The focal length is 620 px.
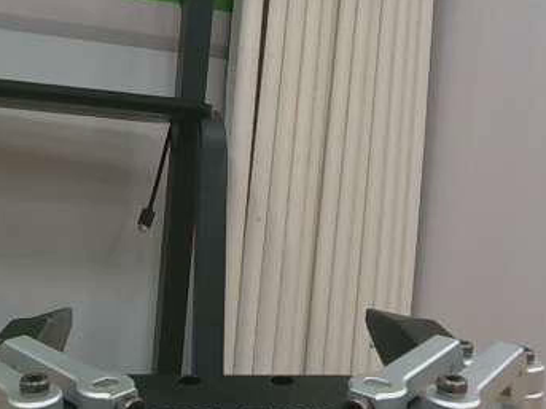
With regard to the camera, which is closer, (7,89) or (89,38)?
(7,89)

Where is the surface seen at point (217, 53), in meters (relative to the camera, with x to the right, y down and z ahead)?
(-0.100, -0.267, 1.085)

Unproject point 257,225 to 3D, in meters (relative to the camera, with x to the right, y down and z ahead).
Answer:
(-0.029, 0.033, 1.006)

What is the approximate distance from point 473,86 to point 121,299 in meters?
0.698

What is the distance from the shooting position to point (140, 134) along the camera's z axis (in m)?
1.049

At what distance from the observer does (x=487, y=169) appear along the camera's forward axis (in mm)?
1050

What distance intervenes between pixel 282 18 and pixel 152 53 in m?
0.231

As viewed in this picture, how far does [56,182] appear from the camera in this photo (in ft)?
3.258

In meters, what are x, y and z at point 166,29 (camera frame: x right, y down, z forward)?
(-0.185, -0.302, 1.048)

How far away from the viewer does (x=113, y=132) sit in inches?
40.41

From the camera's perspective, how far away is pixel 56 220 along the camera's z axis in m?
1.001

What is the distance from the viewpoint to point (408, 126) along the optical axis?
3.643ft

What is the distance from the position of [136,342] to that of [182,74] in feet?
1.593

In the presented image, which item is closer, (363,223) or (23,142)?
(23,142)

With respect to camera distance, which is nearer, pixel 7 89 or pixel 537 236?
pixel 7 89

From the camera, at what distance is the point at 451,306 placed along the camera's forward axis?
1111 mm

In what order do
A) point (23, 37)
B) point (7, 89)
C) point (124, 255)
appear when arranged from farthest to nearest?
point (124, 255)
point (23, 37)
point (7, 89)

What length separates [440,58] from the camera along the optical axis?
1136 mm

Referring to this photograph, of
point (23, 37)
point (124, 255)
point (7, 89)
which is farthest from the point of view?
point (124, 255)

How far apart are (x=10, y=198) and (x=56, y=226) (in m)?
0.090

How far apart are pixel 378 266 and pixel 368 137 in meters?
0.225

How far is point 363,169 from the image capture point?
3.540 feet

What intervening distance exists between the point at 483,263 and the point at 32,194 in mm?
740
